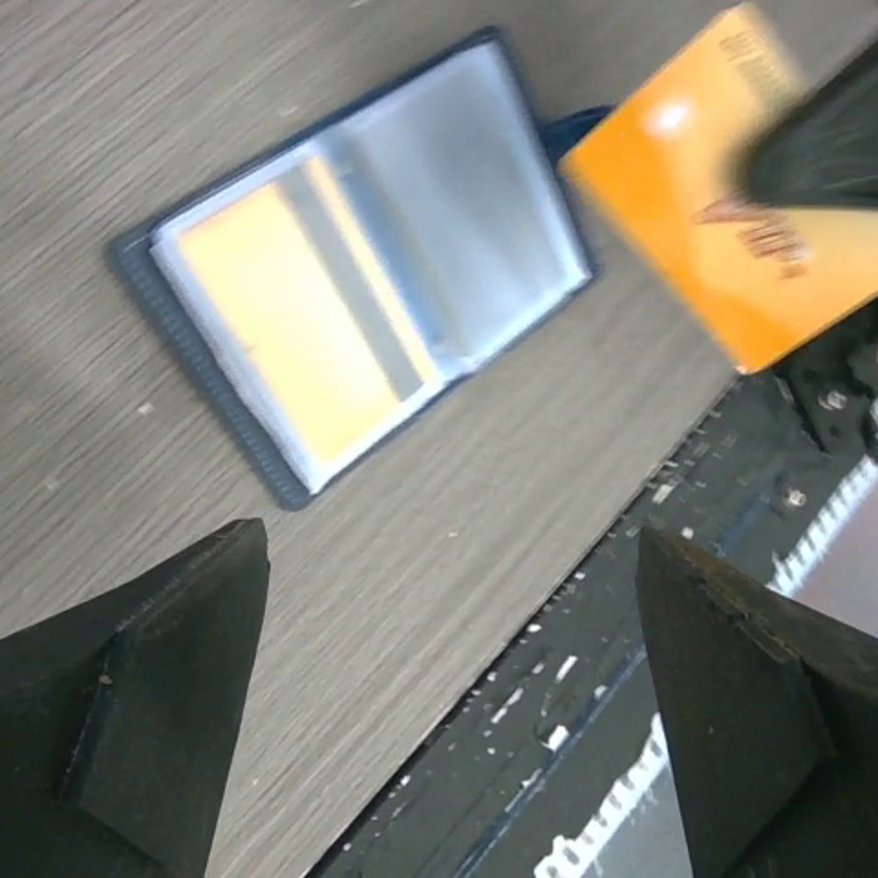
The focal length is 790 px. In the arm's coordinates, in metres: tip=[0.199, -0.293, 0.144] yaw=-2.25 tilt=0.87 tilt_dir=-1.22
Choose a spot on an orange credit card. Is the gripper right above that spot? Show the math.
Orange credit card: at (738, 203)
Going straight down, the gripper lands at: (247, 446)
Error right in the picture ≈ 0.099 m
Error up in the picture ≈ 0.071 m
Picture right, in the arm's axes = (cos(yaw), sin(yaw)) = (cos(-2.25), sin(-2.25)) = (-0.628, -0.778)
Picture up, in the arm's axes = (-sin(yaw), cos(yaw)) = (0.778, -0.628)
Move = error right × picture right + error up × picture up = 0.099 × (-0.628, -0.778) + 0.071 × (0.778, -0.628) = (-0.007, -0.122) m
Goal = tip + move = (0.199, -0.293) + (-0.007, -0.122) = (0.192, -0.415) m
Distance to move = √((-0.007)² + (-0.122)²) = 0.122 m
Lined up (within 0.02 m)? 0.122 ≥ 0.02, so no
